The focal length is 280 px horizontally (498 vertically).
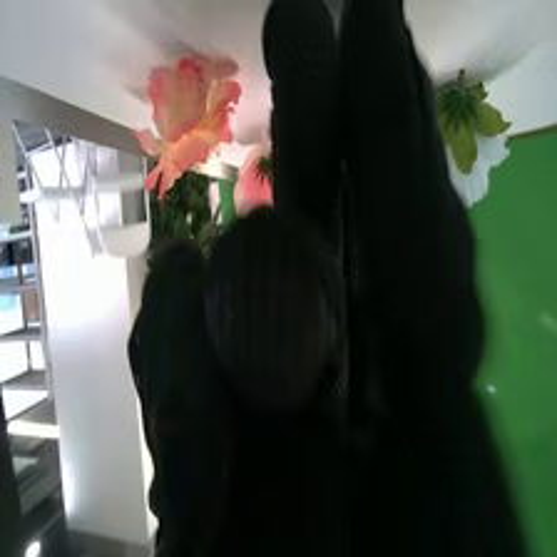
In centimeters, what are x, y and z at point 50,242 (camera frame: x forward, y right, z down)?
(270.8, -224.0, -18.7)

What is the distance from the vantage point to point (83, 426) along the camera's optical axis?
2773mm

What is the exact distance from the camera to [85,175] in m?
2.487

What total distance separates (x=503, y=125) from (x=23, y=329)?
470.2 centimetres

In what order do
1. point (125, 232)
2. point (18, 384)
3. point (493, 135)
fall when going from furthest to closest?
point (18, 384) > point (125, 232) > point (493, 135)

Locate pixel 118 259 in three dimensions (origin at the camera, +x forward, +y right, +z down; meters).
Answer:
(2.607, -1.521, -0.088)

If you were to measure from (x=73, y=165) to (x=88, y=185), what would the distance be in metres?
0.205

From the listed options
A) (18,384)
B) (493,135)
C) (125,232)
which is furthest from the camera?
(18,384)

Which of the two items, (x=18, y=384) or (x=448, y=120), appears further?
(x=18, y=384)

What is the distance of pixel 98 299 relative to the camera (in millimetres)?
2663

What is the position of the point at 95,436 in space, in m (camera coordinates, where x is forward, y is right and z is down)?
(2.751, -1.832, 0.889)

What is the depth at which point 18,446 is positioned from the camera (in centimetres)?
345.9

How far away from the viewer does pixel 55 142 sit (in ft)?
8.297

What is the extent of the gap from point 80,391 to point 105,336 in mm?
445

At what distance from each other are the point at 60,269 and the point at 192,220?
50.41 inches

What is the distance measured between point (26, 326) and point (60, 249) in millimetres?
1364

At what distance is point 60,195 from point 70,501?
1.753 metres

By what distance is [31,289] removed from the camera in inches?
132.94

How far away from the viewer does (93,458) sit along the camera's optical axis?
277.1 centimetres

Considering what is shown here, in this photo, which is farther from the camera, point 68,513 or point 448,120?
point 68,513

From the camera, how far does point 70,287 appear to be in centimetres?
270.4

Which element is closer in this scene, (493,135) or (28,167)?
(493,135)

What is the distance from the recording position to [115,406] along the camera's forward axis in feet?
8.827
